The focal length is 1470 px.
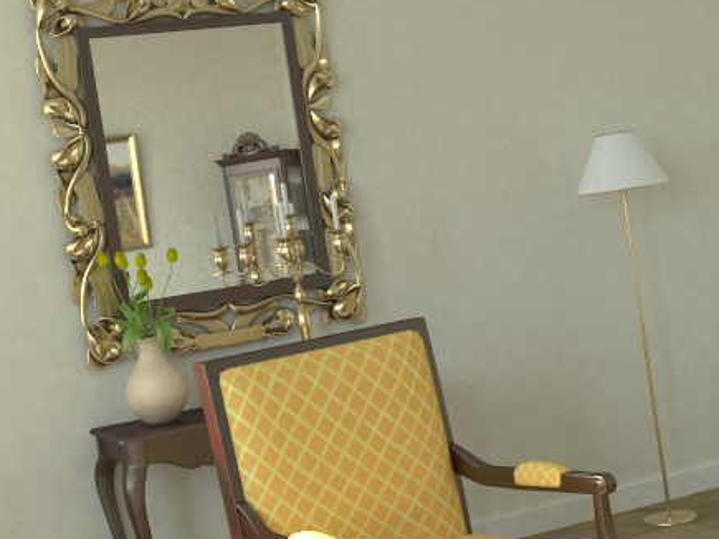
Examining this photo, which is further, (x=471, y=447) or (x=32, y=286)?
(x=471, y=447)

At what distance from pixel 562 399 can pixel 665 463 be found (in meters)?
0.57

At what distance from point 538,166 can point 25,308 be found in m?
2.13

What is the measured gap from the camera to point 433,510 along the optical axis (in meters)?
3.57

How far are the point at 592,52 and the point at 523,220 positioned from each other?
0.78 metres

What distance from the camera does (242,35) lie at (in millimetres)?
5462

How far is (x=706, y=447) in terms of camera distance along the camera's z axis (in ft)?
20.5

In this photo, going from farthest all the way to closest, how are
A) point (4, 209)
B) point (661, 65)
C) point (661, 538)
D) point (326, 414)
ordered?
1. point (661, 65)
2. point (661, 538)
3. point (4, 209)
4. point (326, 414)

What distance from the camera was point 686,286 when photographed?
6.23 m

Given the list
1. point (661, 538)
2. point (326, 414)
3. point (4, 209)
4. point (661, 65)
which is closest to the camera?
point (326, 414)

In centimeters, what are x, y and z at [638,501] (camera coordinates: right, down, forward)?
(117, 97, 608)

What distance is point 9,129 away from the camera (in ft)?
17.0

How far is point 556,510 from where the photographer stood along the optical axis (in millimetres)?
5936

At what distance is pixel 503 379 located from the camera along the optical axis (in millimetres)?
5885

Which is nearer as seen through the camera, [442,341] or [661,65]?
[442,341]

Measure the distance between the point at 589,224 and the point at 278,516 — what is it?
3057 millimetres

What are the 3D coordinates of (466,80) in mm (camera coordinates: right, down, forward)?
(432, -757, 5862)

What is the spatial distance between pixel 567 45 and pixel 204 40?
5.14ft

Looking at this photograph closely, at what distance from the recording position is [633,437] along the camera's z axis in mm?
6106

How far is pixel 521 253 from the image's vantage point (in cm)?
593

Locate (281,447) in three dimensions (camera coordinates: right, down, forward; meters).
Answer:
(-0.18, 0.41, 3.35)

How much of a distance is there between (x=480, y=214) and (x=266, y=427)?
268cm

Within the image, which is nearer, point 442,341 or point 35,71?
point 35,71
